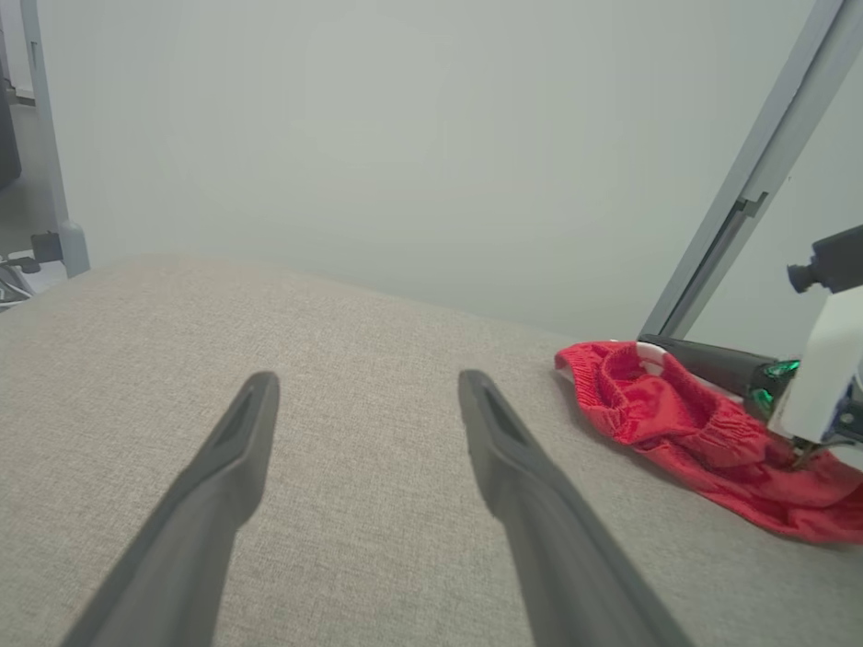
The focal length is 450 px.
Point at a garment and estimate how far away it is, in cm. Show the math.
Position in the image: (668, 415)
Edges: (692, 489), (741, 407)
Apparent span = √((741 - 692)² + (489 - 407)²) = 96 px
Real span ≈ 5.5 cm
Depth = focal length · real span / apparent span = 450 · 5.5 / 96 = 25.8 cm
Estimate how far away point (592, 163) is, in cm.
59.3
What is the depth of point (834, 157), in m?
0.552
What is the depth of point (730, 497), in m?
0.254
